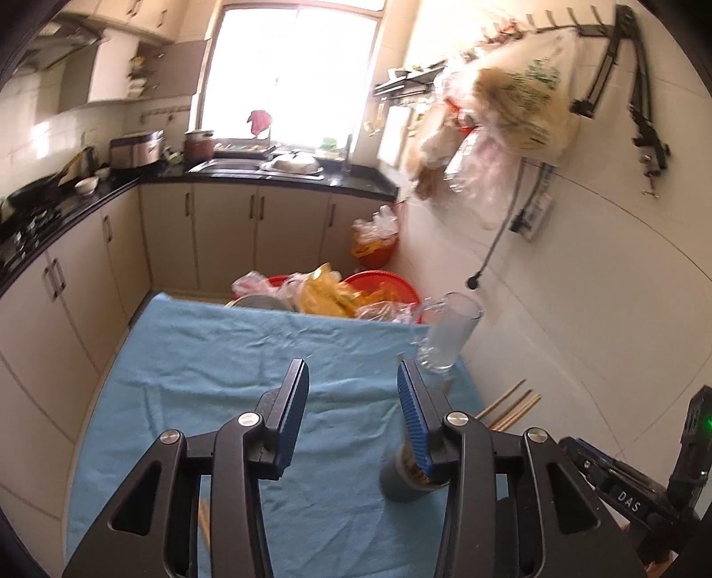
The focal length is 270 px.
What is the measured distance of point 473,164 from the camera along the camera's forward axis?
22.04 inches

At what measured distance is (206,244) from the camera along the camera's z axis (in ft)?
4.481

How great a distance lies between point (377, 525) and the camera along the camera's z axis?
0.269 m

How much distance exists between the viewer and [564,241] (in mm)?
426

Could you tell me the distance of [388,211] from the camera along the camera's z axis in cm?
118.3

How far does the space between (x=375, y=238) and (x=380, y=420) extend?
3.132ft

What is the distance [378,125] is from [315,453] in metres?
1.728

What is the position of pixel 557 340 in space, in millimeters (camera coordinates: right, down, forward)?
(409, 88, 432)

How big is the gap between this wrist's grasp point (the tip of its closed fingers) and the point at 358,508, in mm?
296

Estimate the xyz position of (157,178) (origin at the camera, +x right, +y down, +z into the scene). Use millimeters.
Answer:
(-1048, -627, 1080)

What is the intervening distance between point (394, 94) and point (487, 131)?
1.218 meters

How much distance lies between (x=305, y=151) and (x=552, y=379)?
187.2 cm

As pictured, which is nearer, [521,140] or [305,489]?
[305,489]

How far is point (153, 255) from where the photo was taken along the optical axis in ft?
4.364

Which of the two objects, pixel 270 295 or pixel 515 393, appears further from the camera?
pixel 270 295

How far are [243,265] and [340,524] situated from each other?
1.451 meters

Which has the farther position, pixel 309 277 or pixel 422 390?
pixel 309 277

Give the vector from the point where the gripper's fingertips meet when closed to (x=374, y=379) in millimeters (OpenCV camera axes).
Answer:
(39, 118, 356)

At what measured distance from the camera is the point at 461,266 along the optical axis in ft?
2.624

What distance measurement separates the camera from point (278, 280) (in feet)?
3.111

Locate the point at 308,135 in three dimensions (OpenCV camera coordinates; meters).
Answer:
(-0.310, -1.103, 1.629)

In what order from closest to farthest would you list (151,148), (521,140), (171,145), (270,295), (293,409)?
(293,409) < (521,140) < (270,295) < (151,148) < (171,145)

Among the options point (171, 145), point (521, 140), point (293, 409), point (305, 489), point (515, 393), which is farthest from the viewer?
point (171, 145)

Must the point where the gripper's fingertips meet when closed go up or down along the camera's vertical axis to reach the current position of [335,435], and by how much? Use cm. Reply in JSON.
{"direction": "down", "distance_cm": 17.6}

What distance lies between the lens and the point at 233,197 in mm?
1244

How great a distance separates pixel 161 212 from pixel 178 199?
0.466 ft

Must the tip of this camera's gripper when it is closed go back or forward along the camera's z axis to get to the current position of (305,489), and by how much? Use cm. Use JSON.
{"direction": "forward", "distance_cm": 16.6}
